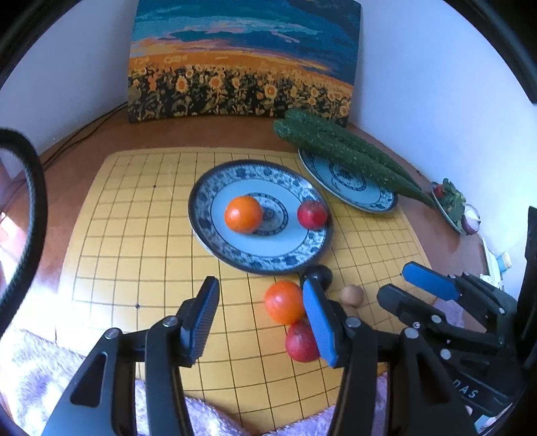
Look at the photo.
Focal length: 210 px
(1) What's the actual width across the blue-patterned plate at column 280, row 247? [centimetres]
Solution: Measured across, the blue-patterned plate at column 280, row 247 comes to 14.5 cm.
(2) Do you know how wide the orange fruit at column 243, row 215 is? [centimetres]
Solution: The orange fruit at column 243, row 215 measures 3.3 cm across.
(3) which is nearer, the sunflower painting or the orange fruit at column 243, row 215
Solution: When the sunflower painting and the orange fruit at column 243, row 215 are compared by distance to the camera, the closer is the orange fruit.
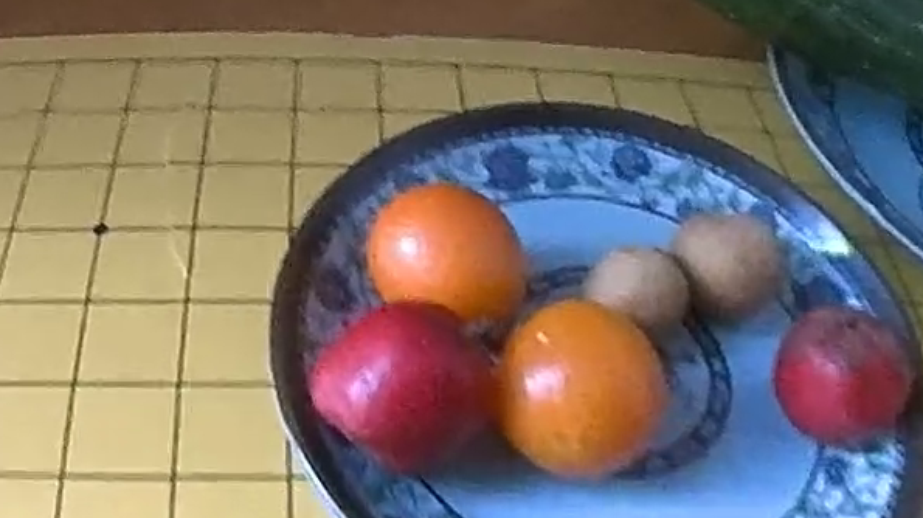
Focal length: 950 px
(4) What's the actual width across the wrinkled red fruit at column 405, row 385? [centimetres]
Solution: Measured across, the wrinkled red fruit at column 405, row 385 comes to 3.0 cm.
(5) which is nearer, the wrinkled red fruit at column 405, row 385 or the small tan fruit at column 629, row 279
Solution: When the wrinkled red fruit at column 405, row 385 and the small tan fruit at column 629, row 279 are compared by distance to the camera, the closer is the wrinkled red fruit.
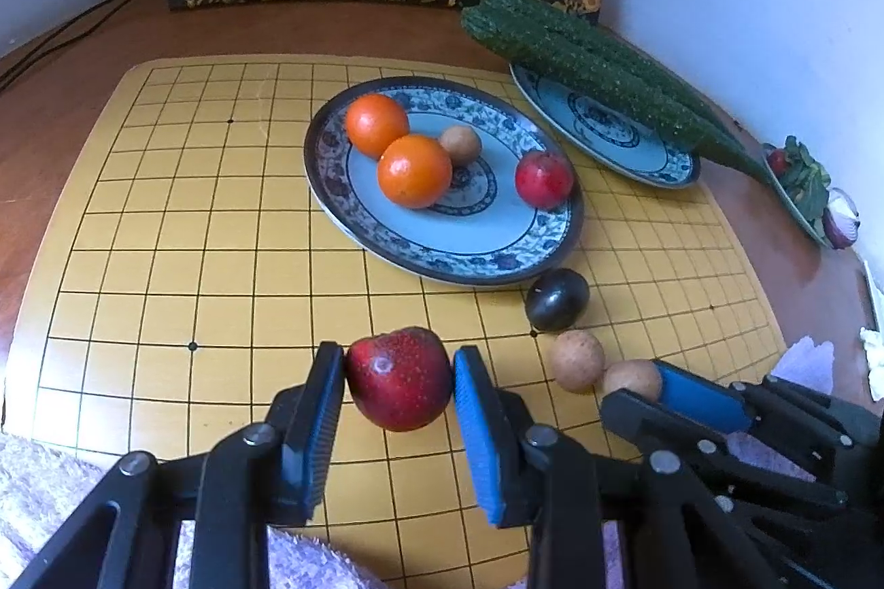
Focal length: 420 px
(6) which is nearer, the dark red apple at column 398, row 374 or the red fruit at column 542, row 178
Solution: When the dark red apple at column 398, row 374 and the red fruit at column 542, row 178 are compared by distance to the camera, the closer is the dark red apple.
